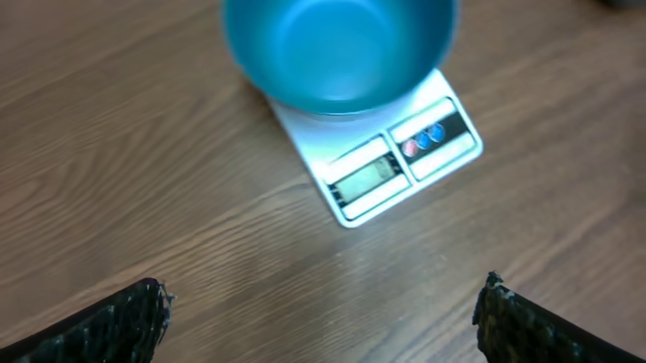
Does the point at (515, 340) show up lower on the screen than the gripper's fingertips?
yes

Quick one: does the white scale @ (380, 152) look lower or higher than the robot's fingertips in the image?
higher

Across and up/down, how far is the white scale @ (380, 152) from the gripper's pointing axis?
right: 5.1 cm, then down: 3.5 cm

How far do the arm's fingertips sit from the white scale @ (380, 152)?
about 21.8 cm

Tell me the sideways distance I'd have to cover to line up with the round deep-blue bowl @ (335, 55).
right: 1.0 cm

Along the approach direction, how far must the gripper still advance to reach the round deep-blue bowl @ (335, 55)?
about 24.3 cm

